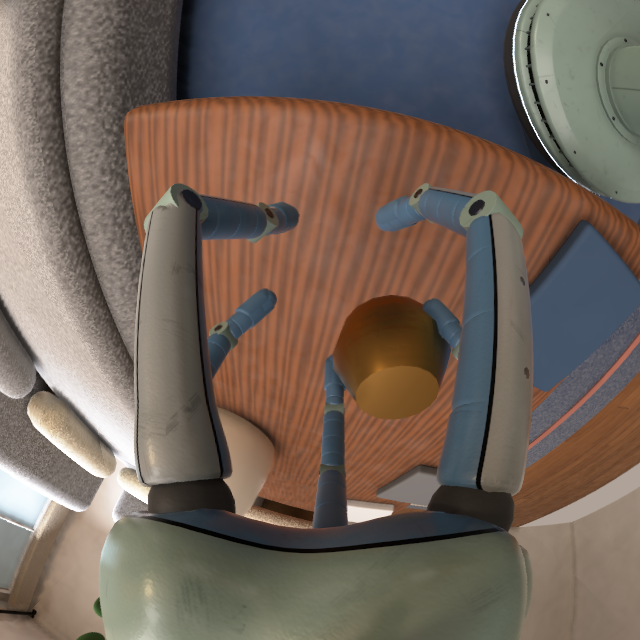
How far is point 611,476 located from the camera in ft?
4.70

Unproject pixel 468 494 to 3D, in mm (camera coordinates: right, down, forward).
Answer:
(22, 25, 34)

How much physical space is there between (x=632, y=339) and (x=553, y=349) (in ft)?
3.18

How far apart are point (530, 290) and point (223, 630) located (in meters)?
0.40

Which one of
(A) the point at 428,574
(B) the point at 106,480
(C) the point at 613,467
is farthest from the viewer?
(B) the point at 106,480

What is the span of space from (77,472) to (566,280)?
8.099ft

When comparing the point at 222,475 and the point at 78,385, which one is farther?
the point at 78,385

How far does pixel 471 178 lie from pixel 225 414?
2.220 feet

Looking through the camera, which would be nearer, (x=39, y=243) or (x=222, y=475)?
(x=222, y=475)

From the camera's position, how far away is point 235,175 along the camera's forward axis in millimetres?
308

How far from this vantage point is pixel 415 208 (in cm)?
11.2

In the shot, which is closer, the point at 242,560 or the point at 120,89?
the point at 242,560

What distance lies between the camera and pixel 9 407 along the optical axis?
0.83 metres

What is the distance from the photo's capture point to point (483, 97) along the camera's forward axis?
44.7 cm

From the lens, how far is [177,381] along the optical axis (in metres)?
0.04

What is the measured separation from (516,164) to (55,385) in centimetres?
171.5

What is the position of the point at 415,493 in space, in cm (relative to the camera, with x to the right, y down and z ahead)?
(28.3, 51.4, 74.0)

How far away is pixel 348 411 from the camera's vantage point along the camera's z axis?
0.56 m

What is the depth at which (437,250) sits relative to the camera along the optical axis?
315 mm

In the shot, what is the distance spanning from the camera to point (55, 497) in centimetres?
112.2

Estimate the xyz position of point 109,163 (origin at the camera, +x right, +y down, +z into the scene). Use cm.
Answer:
(-39.5, -29.4, 40.1)

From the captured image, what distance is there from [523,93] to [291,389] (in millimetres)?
687

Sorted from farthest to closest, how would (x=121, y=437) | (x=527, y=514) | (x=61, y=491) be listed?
1. (x=527, y=514)
2. (x=61, y=491)
3. (x=121, y=437)
